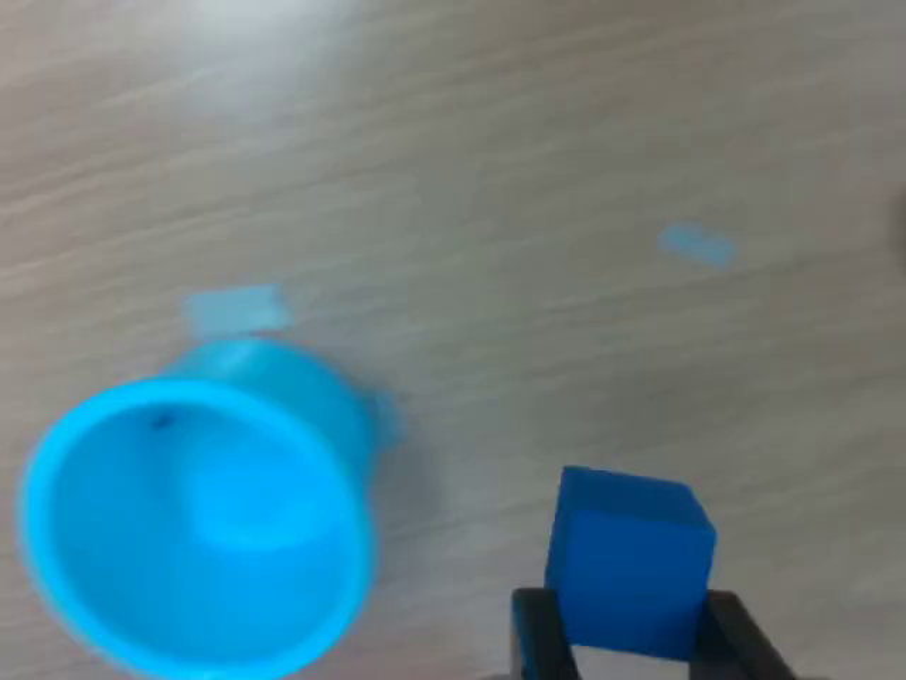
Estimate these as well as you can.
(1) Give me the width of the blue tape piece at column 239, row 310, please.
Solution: 0.016 meters.
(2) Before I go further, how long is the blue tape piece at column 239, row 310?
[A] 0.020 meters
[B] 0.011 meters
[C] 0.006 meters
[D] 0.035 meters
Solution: D
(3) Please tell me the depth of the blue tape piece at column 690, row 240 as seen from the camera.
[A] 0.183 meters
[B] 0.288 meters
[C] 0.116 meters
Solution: B
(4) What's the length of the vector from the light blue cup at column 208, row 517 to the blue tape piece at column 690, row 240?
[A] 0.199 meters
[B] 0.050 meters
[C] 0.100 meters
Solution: A
